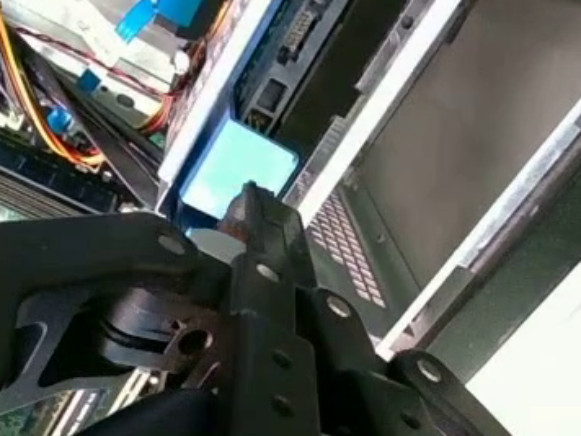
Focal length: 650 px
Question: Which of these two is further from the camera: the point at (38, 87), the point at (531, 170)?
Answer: point at (38, 87)

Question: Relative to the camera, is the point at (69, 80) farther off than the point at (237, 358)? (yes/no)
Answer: Yes

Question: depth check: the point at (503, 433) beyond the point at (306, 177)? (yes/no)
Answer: No

